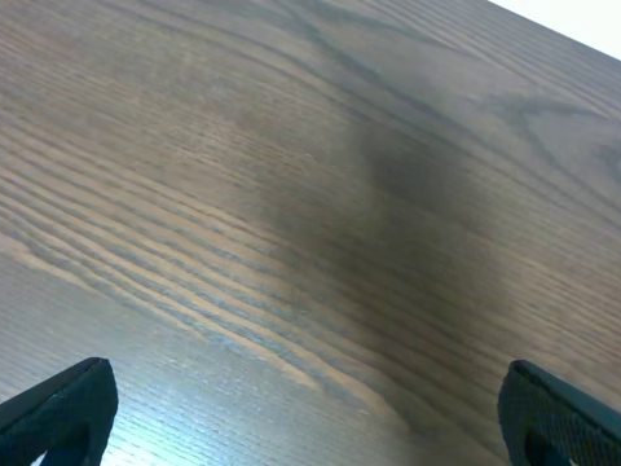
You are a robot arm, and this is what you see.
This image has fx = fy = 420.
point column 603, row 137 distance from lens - 0.341m
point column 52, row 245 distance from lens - 0.258m
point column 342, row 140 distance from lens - 0.306m
